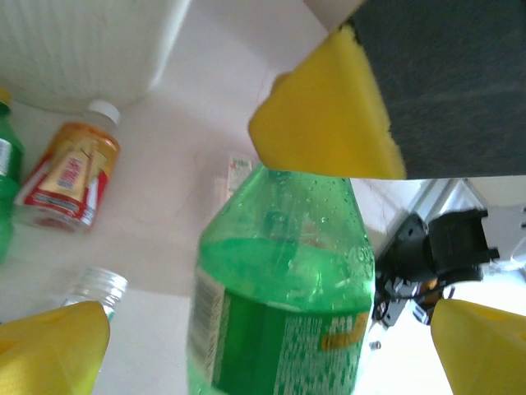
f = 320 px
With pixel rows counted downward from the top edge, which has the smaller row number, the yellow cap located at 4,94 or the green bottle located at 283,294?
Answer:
the yellow cap
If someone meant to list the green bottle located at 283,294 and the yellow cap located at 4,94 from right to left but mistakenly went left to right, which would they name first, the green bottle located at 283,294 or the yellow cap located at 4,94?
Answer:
the yellow cap
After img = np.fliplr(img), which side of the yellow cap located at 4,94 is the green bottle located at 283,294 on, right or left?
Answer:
left
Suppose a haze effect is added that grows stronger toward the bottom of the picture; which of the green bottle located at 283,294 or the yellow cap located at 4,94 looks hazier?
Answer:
the green bottle
